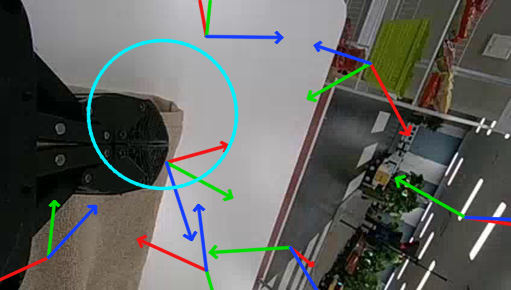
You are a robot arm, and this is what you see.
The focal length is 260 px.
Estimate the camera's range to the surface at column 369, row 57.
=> 1.32 m
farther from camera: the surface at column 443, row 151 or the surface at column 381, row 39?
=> The surface at column 443, row 151
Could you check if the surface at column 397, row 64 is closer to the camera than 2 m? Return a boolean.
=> True
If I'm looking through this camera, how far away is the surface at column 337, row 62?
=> 1.44 m
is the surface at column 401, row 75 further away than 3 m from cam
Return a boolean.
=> False
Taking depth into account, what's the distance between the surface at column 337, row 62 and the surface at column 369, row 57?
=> 0.17 m
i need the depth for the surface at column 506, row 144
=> 6.37 m
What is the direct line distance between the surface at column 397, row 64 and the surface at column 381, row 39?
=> 0.15 m
